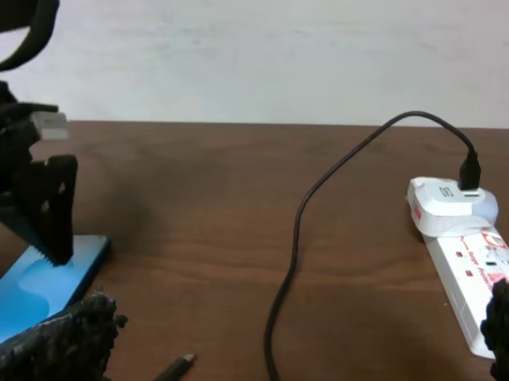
The distance from the fingertips to the strip located at column 479, row 267 is 24.9 centimetres.
Relative to the end effector, the phone located at column 17, row 290 falls on the left.
